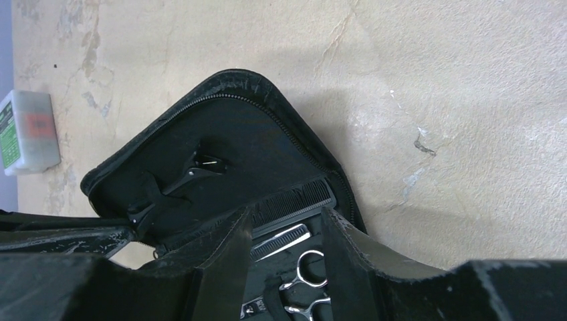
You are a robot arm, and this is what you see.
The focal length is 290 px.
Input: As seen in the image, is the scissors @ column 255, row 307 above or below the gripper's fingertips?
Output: below
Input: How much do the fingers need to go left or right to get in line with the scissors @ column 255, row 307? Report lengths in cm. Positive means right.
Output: -2.4
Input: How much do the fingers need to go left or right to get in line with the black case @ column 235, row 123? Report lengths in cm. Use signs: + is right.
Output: -3.0
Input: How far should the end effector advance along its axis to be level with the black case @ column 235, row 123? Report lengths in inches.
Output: 2.0
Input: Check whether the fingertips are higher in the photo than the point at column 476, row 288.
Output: yes
